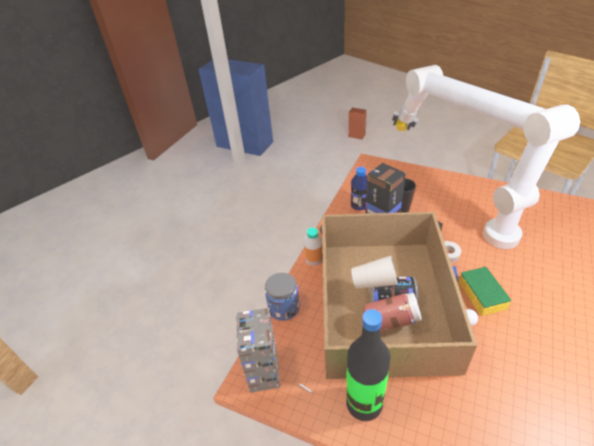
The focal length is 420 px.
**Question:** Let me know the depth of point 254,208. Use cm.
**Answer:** 264.9 centimeters.

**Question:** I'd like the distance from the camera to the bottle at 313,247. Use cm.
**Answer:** 109.5 centimeters.

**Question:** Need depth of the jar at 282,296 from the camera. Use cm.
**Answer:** 95.6 centimeters.

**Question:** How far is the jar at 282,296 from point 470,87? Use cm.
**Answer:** 72.7 centimeters.

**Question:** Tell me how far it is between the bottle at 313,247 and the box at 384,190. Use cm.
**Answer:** 23.9 centimeters.

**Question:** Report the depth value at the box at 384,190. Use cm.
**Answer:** 107.3 centimeters.

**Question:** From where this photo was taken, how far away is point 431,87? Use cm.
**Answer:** 118.6 centimeters.

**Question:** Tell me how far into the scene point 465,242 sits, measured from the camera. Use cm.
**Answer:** 116.8 centimeters.

